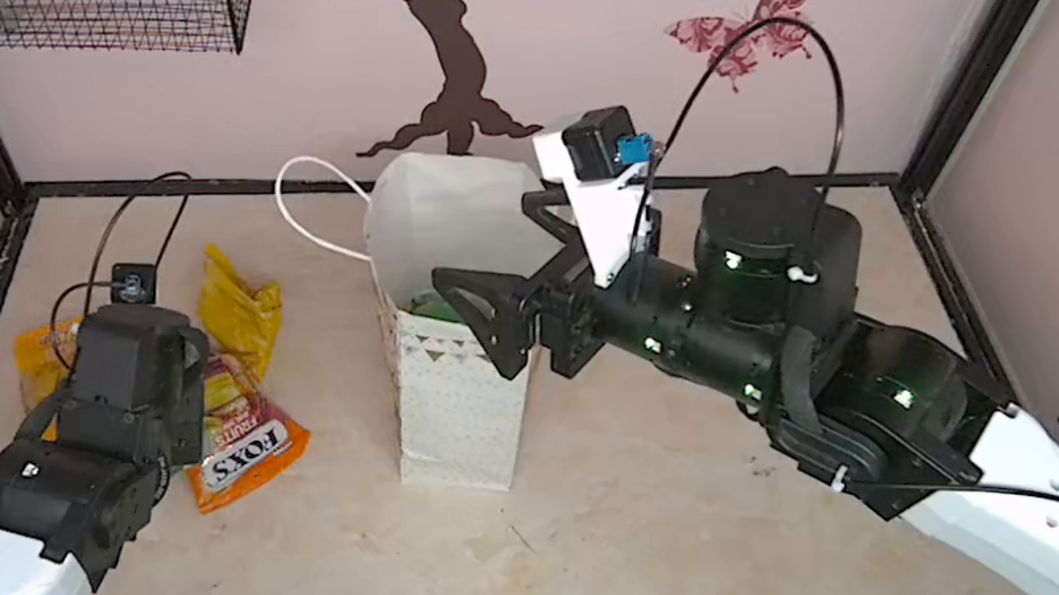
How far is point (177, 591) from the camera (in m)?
0.918
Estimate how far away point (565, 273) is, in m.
0.528
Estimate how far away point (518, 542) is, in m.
0.933
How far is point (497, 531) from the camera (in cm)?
94.7
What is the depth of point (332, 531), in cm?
94.8
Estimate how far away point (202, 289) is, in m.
1.044
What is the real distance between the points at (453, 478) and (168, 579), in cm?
29.5
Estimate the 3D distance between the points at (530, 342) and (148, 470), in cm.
23.8
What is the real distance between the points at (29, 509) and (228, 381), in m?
0.457
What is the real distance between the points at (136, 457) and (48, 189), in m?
0.797
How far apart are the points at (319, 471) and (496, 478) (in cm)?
18.3
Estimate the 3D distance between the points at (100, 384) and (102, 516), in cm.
8.3
